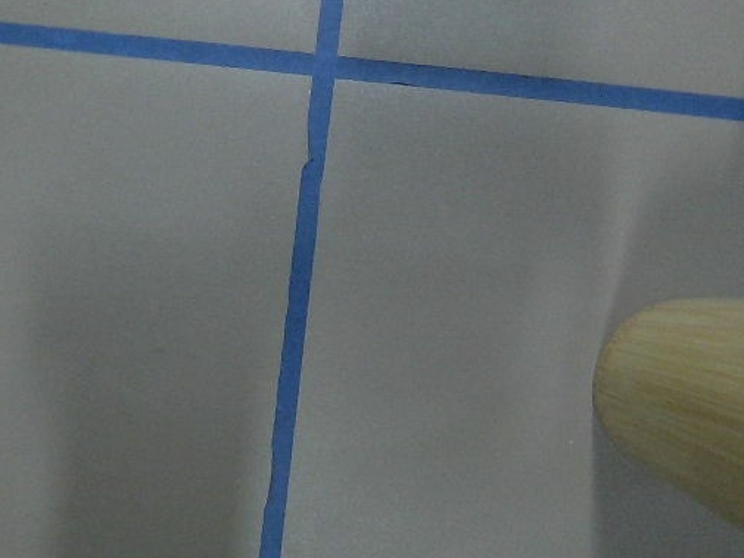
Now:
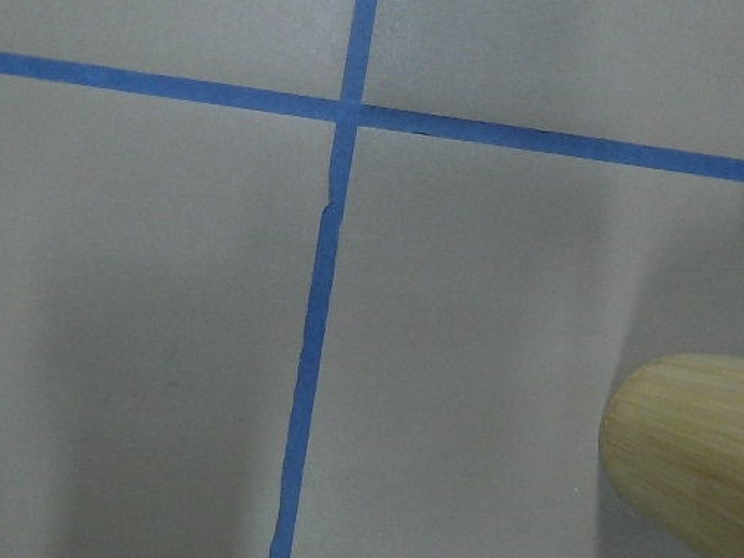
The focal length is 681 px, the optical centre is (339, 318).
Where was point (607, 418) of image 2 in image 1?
[600, 368]
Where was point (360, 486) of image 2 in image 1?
[352, 447]
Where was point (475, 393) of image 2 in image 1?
[465, 349]
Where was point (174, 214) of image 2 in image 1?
[151, 178]
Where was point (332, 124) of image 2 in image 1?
[308, 78]
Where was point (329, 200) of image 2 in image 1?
[308, 157]
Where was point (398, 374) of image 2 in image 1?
[386, 332]
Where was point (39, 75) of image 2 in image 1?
[6, 41]
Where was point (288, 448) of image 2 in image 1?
[277, 411]
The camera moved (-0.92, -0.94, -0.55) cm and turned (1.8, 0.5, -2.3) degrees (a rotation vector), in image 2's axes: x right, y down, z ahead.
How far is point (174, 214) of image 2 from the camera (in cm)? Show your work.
Same point in image 1: (151, 178)
Lens distortion: small
Without the rotation = (151, 178) rotated by (-1.8, -0.5, 2.3) degrees = (151, 192)
Parallax in x = 151 - 174 = -23 px
Pixels from centre = 151 - 339 = -188 px
Depth = (focal length * move right - pixels from centre * move ahead) / parallax = (681 * (-0.92) - (-188) * (-0.55)) / (-23) = (-626.52 - 103.4) / (-23) = -729.92 / (-23) = 31.7 cm
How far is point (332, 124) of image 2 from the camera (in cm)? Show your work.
Same point in image 1: (308, 78)
Lens distortion: small
Without the rotation = (308, 78) rotated by (-1.8, -0.5, 2.3) degrees = (312, 101)
Parallax in y = 101 - 124 = -23 px
Pixels from centre = 101 - 318 = -217 px
Depth = (focal length * move down - pixels from centre * move ahead) / parallax = (681 * (-0.94) - (-217) * (-0.55)) / (-23) = (-640.14 - 119.35) / (-23) = -759.49 / (-23) = 33.0 cm
